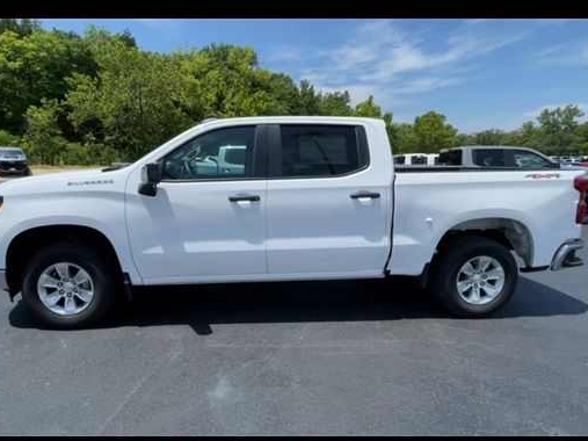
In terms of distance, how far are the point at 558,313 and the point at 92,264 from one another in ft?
15.9

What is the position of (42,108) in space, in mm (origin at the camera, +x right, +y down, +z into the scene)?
(-22006, -9790, 33424)

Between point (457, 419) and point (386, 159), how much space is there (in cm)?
231

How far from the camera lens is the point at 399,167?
455 cm

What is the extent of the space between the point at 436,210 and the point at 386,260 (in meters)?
0.69

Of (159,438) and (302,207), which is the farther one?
(302,207)

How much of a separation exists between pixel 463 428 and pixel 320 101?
5268 centimetres

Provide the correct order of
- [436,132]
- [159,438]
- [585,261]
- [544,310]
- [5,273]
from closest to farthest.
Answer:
[159,438] → [5,273] → [544,310] → [585,261] → [436,132]

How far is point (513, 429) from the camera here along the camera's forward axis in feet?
8.08

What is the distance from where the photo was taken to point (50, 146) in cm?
3045

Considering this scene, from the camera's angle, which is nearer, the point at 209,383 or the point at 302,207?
the point at 209,383

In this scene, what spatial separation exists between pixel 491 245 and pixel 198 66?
41.6 m

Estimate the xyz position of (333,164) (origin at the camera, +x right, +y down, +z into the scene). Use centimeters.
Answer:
(38, -55, 383)

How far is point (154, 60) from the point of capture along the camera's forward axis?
88.8 ft

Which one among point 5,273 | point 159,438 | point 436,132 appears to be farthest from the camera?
point 436,132

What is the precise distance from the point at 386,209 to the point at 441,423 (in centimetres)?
191

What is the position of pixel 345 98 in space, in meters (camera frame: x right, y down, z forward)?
(6.56, -15.86, 50.87)

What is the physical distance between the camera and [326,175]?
12.4 ft

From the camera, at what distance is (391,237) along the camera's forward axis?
152 inches

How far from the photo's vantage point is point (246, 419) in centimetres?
248

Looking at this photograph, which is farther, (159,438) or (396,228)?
(396,228)

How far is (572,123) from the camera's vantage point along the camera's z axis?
210ft

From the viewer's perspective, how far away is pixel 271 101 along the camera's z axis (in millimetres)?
43244
